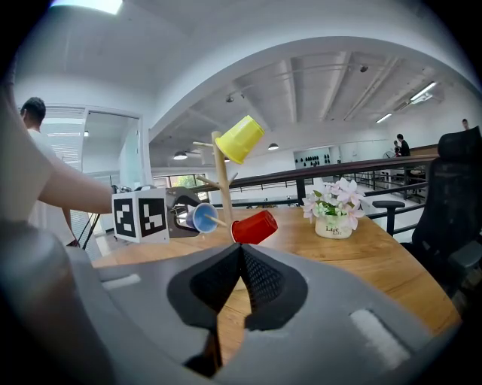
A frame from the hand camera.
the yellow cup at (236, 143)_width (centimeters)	5.3
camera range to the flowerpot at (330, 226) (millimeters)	286
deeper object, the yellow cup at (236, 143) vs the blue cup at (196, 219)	blue cup
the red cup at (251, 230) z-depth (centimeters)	20.4
